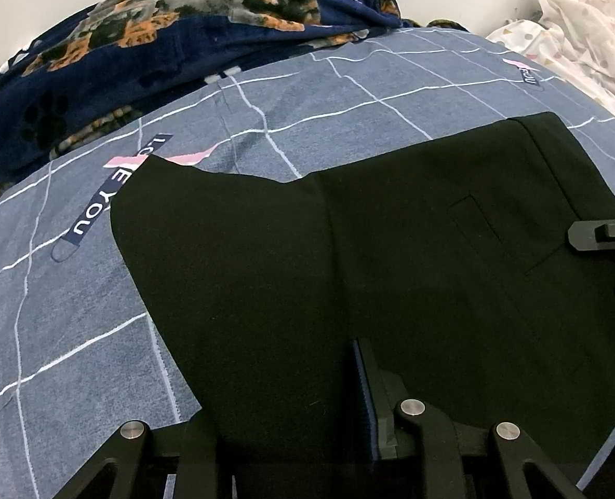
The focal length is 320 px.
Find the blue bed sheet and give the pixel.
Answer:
[31, 327]

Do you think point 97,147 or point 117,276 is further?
point 97,147

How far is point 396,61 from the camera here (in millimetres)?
370

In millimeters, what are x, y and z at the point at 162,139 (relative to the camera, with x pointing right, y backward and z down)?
(-144, -280, -110)

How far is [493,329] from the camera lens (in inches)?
5.16

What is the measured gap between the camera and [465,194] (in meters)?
0.172

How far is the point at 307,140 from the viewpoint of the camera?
25.5 cm

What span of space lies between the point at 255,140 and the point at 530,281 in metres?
0.230

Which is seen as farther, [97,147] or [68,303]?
[97,147]

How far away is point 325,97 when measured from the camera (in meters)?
0.302

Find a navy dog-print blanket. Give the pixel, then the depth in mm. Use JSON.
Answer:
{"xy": [160, 41], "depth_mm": 285}

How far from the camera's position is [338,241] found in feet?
0.518

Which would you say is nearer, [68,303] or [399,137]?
[68,303]

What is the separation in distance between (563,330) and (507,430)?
103 millimetres

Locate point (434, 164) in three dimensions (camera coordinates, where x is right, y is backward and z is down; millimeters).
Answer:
(77, -180, -53)

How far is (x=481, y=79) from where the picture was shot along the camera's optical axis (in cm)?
34.9

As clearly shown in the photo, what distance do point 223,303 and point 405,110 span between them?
0.863 feet

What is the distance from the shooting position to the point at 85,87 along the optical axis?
0.269 meters

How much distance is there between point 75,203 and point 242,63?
0.263 meters
